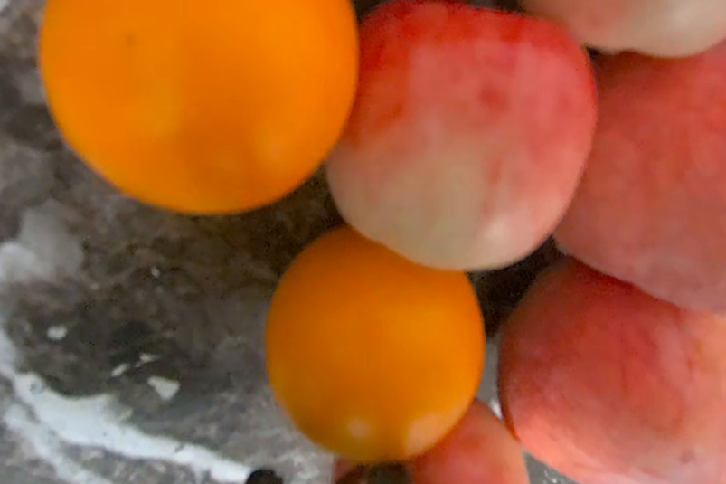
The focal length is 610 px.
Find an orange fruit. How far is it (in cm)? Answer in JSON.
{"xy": [372, 321], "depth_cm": 8.1}
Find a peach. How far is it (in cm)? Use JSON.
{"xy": [627, 377], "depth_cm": 9.7}
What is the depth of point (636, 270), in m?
0.092
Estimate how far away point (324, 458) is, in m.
0.125
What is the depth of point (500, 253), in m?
0.074
